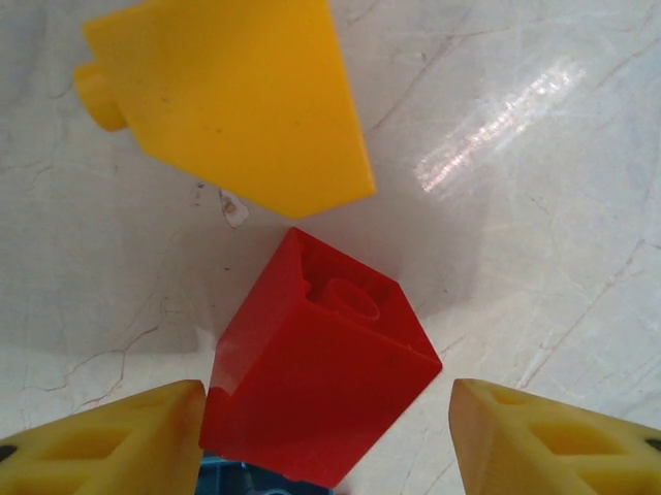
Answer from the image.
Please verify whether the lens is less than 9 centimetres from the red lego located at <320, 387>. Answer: Yes
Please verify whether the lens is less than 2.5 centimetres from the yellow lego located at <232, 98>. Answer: No
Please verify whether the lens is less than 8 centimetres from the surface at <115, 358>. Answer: No
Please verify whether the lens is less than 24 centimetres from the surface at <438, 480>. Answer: Yes
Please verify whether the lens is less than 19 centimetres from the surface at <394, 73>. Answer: Yes
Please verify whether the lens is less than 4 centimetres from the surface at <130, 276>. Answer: No
